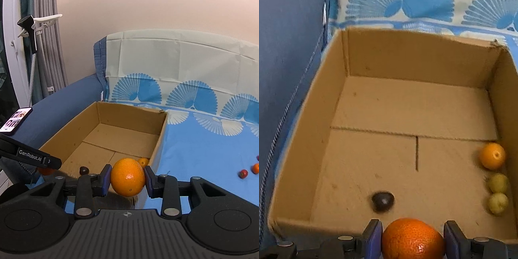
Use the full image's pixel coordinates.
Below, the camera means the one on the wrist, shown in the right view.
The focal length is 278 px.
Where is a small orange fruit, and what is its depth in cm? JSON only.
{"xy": [491, 156], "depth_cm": 37.3}
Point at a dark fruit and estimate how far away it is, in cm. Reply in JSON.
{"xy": [382, 200], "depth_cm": 33.1}
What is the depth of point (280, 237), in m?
0.23
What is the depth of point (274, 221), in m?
0.22
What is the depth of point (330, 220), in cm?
32.9
